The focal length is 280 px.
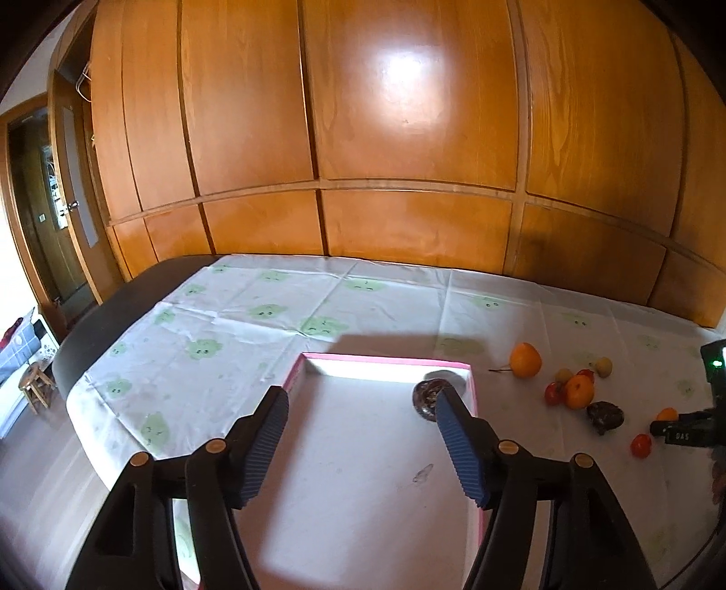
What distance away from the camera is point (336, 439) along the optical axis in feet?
0.80

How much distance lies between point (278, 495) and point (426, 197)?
19.14 inches

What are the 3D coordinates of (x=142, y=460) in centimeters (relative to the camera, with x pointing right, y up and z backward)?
(-7.1, -4.7, -6.1)

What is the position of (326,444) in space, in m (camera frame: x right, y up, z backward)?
(-0.032, -0.119, -0.239)

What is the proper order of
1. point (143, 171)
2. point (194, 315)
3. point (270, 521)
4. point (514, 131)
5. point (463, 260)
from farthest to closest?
1. point (143, 171)
2. point (463, 260)
3. point (194, 315)
4. point (514, 131)
5. point (270, 521)

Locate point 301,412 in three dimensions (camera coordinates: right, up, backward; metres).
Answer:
(-0.061, -0.098, -0.270)

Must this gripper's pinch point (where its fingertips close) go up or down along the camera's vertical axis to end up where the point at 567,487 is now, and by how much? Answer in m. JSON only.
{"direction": "down", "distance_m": 0.017}

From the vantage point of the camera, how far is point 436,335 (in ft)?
1.17

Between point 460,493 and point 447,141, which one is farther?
point 447,141

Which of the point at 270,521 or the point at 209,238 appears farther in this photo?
the point at 209,238

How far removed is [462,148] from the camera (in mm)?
380

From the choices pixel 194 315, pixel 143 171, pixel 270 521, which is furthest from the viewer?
pixel 143 171

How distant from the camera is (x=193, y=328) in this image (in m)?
0.41

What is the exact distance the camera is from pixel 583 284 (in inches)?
16.64

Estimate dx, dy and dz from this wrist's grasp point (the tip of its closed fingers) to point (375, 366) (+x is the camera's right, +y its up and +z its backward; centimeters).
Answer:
(1.5, -1.8, -16.1)

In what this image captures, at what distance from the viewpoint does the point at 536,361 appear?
267mm

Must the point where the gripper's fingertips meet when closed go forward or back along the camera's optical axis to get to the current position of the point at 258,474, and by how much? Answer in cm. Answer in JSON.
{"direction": "back", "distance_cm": 5.3}

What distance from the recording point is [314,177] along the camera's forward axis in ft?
1.64

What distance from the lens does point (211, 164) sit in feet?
1.78

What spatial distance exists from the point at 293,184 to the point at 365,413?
1.557 feet

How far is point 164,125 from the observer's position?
495 millimetres

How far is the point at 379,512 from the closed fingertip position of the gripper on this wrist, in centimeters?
13.3

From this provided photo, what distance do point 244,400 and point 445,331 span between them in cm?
26.7

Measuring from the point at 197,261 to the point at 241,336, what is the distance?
43.3 centimetres

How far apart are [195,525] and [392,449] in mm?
213

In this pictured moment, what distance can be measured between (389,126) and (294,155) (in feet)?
0.66

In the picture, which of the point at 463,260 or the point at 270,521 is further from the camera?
the point at 463,260
